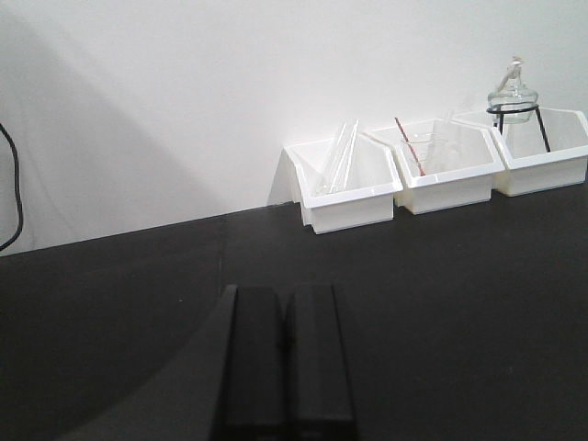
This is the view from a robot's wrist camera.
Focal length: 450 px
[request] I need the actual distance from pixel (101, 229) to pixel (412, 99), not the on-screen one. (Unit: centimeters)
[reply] That's roughly 64.4 centimeters.
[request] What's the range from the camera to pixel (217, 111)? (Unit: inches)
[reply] Around 32.9 inches.
